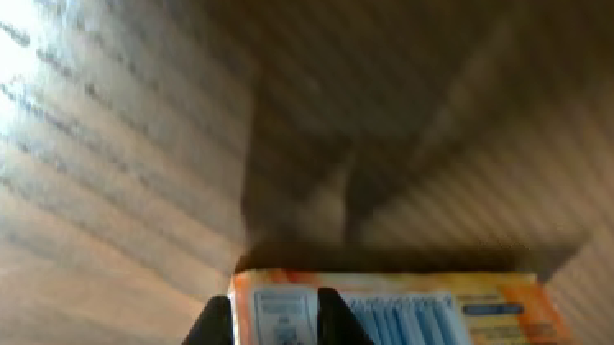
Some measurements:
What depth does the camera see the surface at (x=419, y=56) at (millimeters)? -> 83 mm.
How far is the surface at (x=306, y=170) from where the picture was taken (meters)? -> 0.096 m.
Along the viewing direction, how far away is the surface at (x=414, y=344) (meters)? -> 0.109 m.
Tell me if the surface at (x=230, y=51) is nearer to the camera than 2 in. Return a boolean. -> False
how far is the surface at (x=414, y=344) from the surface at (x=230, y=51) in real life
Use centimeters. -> 6.9 cm.
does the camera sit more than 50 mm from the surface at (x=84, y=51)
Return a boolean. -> True
